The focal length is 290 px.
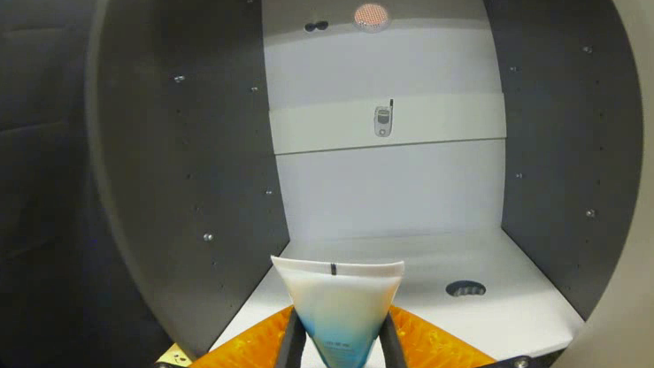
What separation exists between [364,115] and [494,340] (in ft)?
1.152

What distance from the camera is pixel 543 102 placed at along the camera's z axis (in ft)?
0.776

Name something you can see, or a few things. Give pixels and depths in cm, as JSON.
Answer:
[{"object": "tube", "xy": [340, 314], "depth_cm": 10.7}, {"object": "bottom shelf", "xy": [525, 314], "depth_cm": 20.4}, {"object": "open cabinet", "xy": [180, 119], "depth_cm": 21.9}]

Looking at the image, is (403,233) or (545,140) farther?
(403,233)

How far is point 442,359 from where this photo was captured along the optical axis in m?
0.078

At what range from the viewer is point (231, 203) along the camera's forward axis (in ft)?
0.982

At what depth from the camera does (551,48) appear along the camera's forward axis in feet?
0.623

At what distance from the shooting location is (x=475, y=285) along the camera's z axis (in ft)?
0.900

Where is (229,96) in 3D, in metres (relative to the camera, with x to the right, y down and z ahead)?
(-0.111, -0.112, 0.301)

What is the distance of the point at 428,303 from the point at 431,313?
0.017 metres

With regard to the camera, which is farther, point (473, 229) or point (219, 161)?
point (473, 229)

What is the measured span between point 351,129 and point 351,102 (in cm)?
4.5

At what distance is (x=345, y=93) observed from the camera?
39.0 cm

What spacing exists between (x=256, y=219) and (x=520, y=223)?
0.349m

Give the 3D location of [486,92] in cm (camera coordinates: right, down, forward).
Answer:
(22.4, -15.0, 34.9)

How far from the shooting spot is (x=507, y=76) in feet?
1.022

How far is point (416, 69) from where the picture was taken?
36.2 cm
